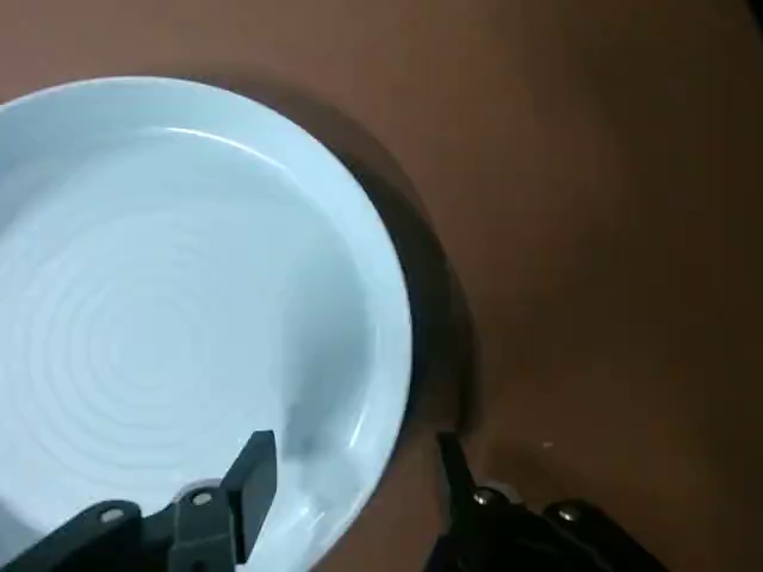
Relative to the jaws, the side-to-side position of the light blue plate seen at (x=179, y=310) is 0.063 meters to the left.
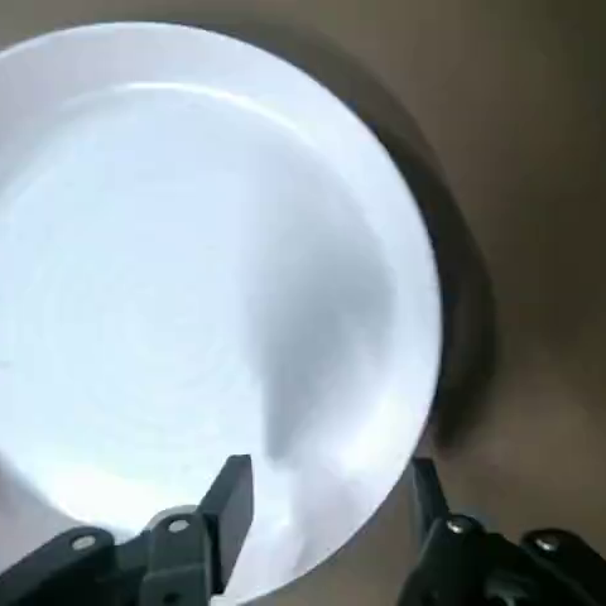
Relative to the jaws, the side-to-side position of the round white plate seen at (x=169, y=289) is 0.054 meters to the left.
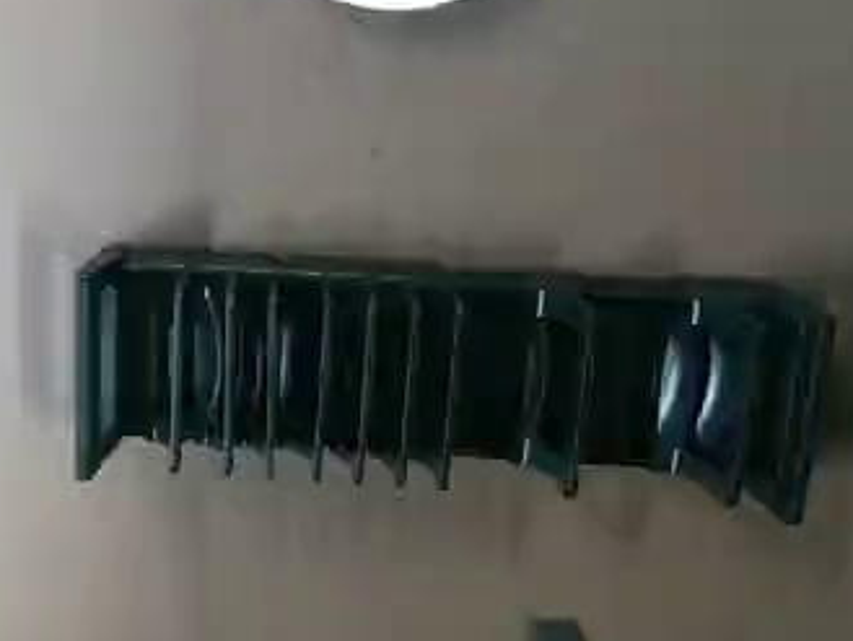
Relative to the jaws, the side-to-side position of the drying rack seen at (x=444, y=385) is 0.094 meters to the right.
